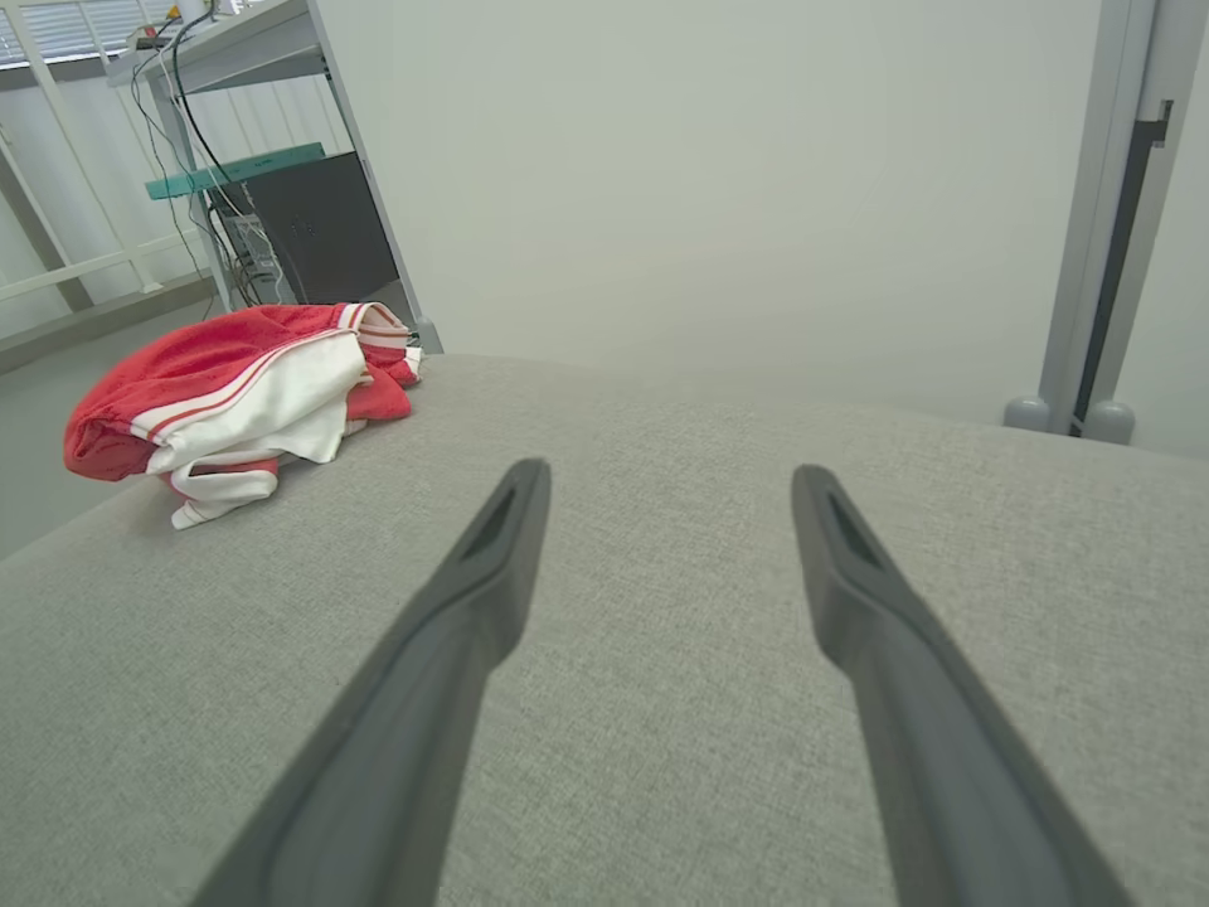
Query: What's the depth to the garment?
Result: Somewhere near 38.6 cm.
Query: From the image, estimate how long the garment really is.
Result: Probably 23.6 cm.
